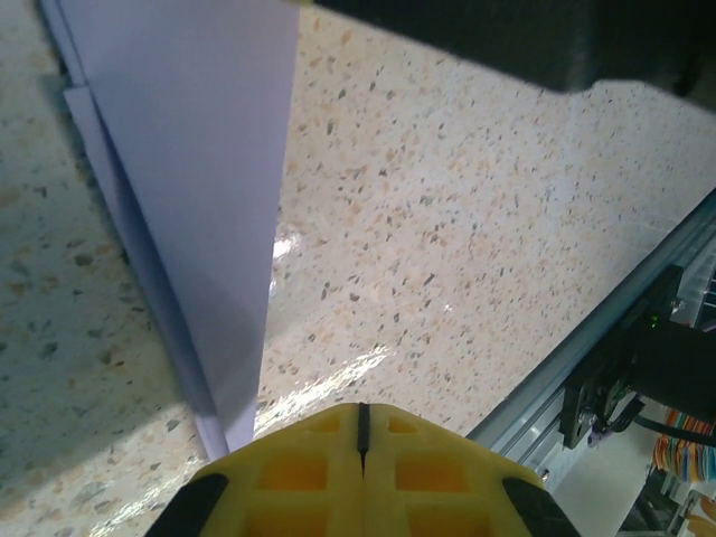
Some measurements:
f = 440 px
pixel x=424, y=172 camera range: 13.1 cm.
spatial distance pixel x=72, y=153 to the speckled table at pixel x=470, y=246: 12.7 cm.
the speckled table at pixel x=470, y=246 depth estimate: 16.1 cm.
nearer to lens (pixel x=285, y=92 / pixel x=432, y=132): Pixel x=285, y=92.
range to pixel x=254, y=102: 8.9 cm.
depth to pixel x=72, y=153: 7.1 cm.
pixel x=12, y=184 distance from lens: 6.7 cm.
